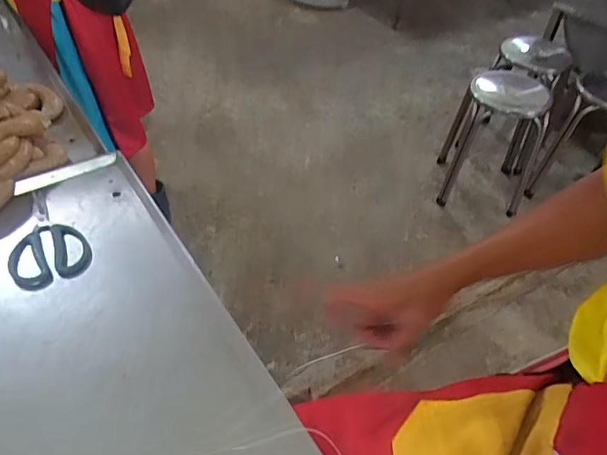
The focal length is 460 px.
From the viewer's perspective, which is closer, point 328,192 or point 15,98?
point 15,98

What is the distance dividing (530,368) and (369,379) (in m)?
0.804

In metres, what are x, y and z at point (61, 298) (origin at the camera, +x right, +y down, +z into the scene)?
(-0.317, 0.094, 0.614)

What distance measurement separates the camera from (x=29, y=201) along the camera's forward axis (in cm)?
71.8

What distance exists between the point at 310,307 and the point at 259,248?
32.4 cm

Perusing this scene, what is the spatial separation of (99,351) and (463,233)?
1.510m

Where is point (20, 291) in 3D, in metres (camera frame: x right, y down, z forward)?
(-0.373, 0.085, 0.618)

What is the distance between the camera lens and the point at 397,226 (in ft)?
5.971

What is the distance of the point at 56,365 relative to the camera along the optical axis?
0.561 meters

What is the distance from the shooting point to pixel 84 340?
1.909 ft

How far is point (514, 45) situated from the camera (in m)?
1.849

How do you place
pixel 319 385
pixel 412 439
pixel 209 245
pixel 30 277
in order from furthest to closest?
1. pixel 209 245
2. pixel 319 385
3. pixel 30 277
4. pixel 412 439

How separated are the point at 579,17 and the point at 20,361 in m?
2.215

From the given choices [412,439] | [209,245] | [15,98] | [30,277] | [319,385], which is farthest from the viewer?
[209,245]

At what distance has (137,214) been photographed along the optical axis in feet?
2.356

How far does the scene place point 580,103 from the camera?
163.7 cm

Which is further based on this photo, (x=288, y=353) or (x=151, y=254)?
(x=288, y=353)

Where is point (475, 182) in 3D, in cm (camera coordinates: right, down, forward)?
(72.2, -18.8, 193.9)

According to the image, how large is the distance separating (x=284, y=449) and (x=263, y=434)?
2.7 cm

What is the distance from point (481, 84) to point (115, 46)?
1174mm

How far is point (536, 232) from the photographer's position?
0.485m

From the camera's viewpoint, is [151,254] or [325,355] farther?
[325,355]

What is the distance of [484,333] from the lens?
4.917 ft
